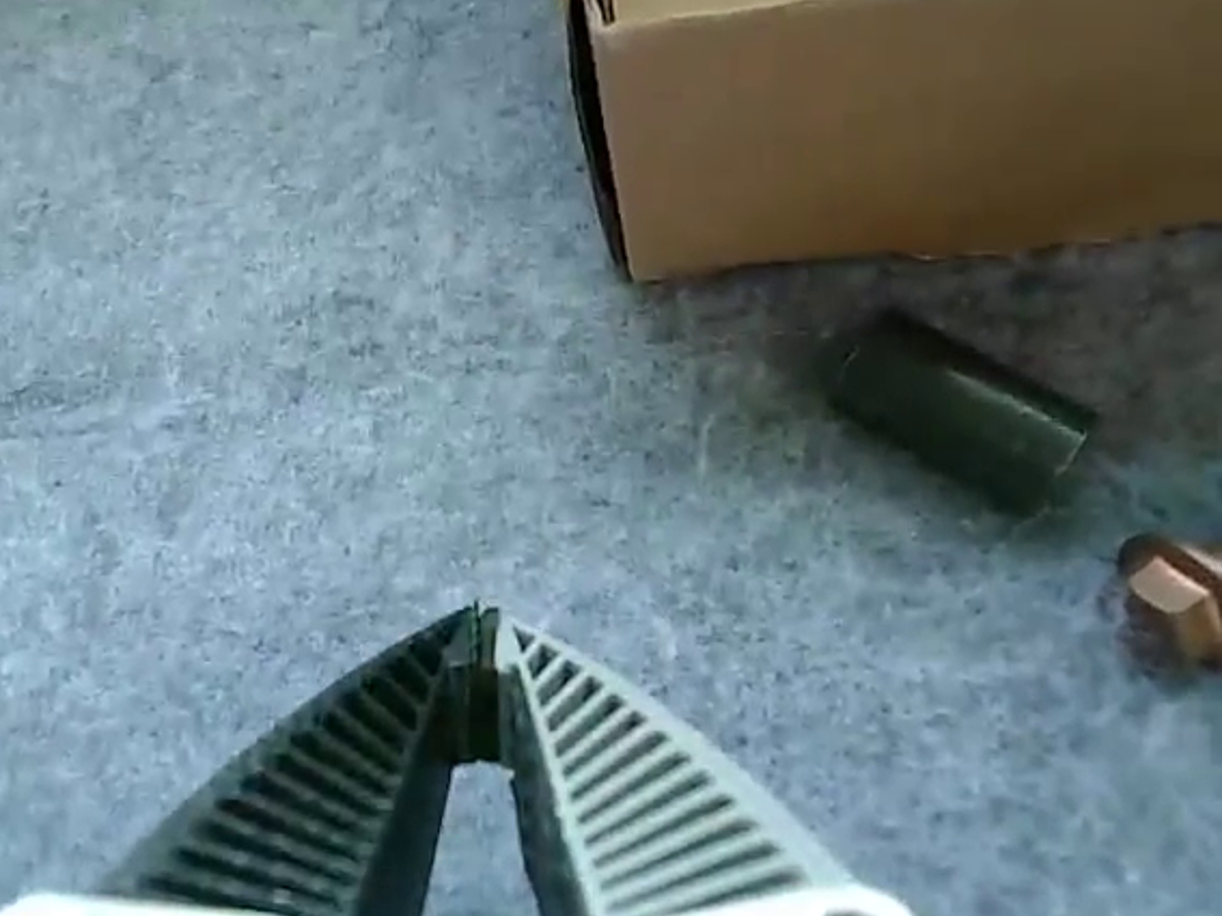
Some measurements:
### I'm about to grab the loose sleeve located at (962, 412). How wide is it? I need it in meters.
0.018m

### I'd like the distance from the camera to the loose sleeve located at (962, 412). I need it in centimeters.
14.2cm

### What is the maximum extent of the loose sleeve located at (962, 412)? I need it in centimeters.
4.2cm

